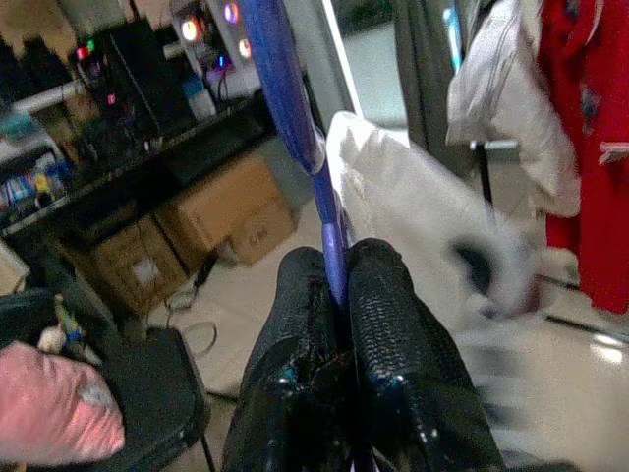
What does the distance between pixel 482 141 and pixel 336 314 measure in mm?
825

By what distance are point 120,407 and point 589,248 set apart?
97.2 cm

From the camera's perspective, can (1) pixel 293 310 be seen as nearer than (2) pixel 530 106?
Yes

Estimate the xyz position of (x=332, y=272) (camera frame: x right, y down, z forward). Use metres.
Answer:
(0.003, 0.008, 0.078)

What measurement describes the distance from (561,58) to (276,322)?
827 millimetres

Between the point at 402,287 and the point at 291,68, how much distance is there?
0.138 ft

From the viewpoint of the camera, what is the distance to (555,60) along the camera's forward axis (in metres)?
0.719

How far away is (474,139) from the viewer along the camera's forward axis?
799 millimetres

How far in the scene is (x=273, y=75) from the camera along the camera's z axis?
0.205 ft

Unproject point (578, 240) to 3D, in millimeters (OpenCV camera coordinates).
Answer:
(584, 21, 876)

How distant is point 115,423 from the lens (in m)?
0.727

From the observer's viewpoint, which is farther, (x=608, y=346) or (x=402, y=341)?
(x=608, y=346)

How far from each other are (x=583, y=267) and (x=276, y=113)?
3.126 ft

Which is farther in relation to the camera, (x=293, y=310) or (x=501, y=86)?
(x=501, y=86)

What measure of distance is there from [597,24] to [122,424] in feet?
3.427

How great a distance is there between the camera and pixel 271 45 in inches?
2.38

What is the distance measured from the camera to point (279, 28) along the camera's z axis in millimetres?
60

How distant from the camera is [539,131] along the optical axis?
2.391 feet

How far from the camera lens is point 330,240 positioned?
82mm

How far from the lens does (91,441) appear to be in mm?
699

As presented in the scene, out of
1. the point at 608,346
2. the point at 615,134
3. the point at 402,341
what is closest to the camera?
the point at 402,341

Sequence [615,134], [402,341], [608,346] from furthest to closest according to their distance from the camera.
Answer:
[608,346] → [615,134] → [402,341]

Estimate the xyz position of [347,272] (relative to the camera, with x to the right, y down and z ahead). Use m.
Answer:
(0.007, 0.008, 0.081)
